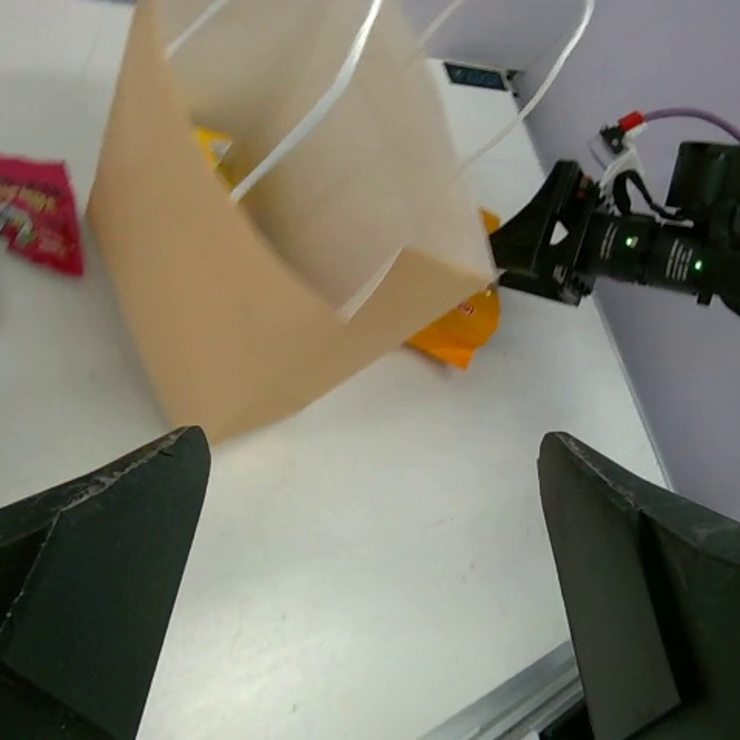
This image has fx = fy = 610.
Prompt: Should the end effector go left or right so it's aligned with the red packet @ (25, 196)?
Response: Hmm, left.

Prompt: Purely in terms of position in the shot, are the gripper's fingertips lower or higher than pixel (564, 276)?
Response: The gripper's fingertips are lower in the shot.

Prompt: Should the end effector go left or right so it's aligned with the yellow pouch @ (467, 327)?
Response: Hmm, right.

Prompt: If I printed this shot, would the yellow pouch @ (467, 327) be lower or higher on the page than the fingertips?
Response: In the shot, the yellow pouch @ (467, 327) appears higher than the fingertips.

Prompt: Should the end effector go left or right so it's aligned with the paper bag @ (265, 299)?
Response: Hmm, left.

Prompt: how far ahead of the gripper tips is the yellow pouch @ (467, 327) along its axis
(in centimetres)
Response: 32.4cm.

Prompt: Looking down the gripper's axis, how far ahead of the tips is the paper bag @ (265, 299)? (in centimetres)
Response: Around 11.2cm to go.

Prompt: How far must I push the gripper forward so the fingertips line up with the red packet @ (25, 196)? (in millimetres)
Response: Approximately 298mm.

